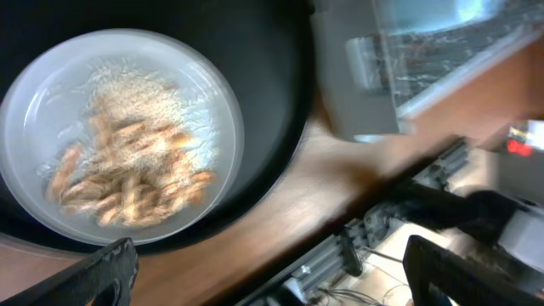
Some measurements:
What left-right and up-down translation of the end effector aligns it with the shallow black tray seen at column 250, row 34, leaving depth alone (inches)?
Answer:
left by 0.9 in / up by 2.3 in
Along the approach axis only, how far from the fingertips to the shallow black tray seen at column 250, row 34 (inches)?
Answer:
about 10.0 in
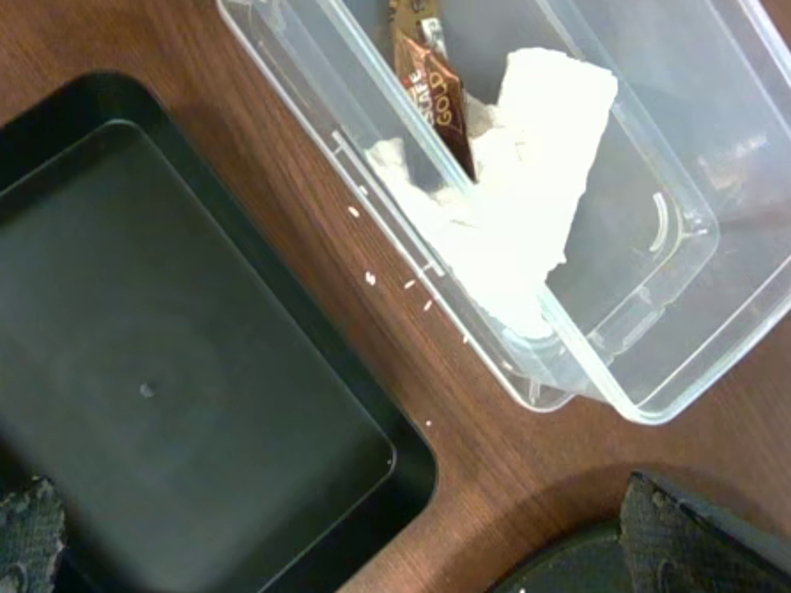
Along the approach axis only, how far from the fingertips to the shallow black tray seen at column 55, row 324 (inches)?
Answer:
about 7.5 in
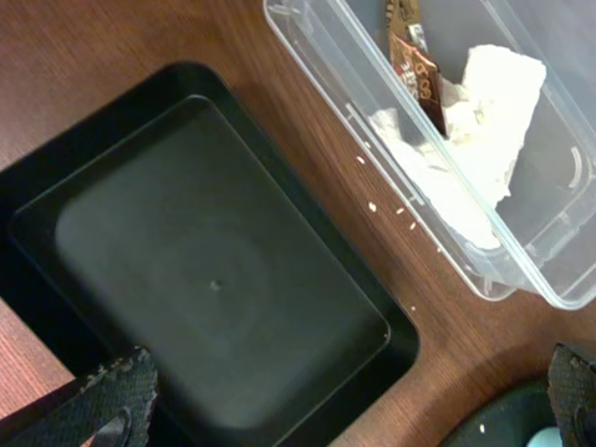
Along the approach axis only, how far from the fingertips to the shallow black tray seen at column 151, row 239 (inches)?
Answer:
about 7.5 in
